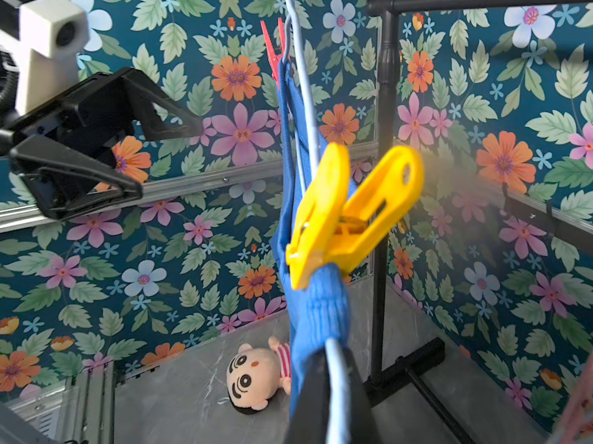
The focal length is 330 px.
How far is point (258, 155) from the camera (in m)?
0.779
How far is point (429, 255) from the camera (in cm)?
84.1
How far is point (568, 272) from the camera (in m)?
0.558
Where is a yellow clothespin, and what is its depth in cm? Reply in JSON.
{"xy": [334, 235], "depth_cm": 11.0}
